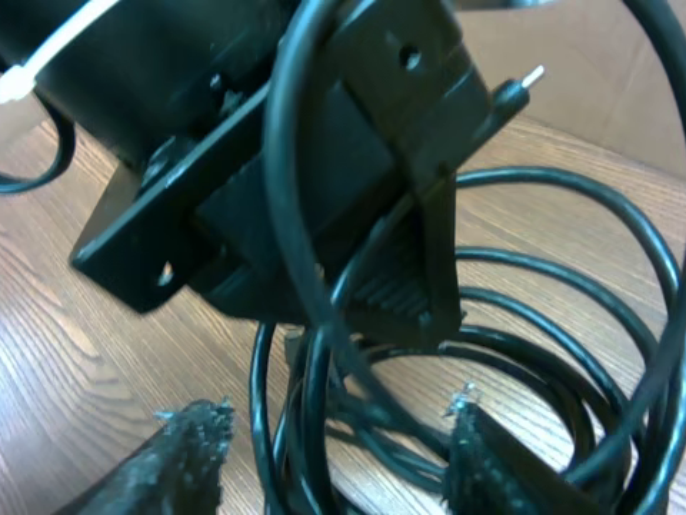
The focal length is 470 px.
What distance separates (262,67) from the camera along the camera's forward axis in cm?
8.1

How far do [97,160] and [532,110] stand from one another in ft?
1.982

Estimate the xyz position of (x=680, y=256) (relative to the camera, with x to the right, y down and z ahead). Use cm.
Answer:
(32.2, -0.1, 43.8)

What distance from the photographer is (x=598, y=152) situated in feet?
1.720

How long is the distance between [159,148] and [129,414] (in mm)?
437

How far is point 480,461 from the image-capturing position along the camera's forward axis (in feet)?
0.250

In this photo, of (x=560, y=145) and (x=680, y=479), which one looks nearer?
(x=680, y=479)

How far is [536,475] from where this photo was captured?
64 millimetres

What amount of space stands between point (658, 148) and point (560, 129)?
0.347ft

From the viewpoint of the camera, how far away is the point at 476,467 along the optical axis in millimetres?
78

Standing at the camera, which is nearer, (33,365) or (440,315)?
(440,315)

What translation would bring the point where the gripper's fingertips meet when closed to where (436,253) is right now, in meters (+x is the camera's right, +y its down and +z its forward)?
(0.024, -0.035, 0.024)

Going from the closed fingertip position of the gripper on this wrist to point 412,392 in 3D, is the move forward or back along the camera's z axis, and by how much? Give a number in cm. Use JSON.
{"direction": "forward", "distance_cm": 31.7}

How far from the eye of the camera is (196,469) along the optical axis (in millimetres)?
75

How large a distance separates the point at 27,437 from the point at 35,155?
17.99 inches

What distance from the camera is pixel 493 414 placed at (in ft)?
1.282

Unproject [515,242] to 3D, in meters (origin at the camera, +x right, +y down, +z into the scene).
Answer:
(0.177, -0.016, 0.478)

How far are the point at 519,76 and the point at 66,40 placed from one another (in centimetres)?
56.2

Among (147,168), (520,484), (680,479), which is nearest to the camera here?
(520,484)

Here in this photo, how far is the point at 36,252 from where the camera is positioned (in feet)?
1.950

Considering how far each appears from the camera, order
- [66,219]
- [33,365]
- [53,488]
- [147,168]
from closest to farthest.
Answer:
[147,168] < [53,488] < [33,365] < [66,219]

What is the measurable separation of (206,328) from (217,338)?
0.063 feet

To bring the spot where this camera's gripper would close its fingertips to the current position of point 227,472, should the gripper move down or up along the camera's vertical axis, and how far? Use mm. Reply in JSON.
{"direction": "down", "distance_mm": 152}

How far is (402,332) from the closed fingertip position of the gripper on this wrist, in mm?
48

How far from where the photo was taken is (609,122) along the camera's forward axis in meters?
0.502

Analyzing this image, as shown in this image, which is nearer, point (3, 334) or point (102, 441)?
point (102, 441)

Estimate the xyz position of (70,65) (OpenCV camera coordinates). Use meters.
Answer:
(-0.045, -0.031, 0.075)
